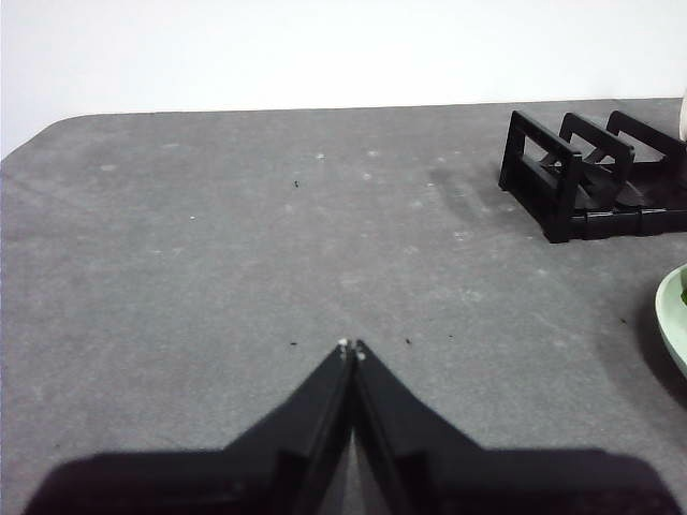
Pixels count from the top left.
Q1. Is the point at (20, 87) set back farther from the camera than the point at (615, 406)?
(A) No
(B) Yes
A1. (B)

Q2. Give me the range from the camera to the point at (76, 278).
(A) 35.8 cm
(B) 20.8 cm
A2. (A)

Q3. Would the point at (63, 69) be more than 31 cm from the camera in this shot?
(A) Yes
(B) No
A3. (A)

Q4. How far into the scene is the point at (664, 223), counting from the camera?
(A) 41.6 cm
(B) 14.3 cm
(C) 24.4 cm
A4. (A)

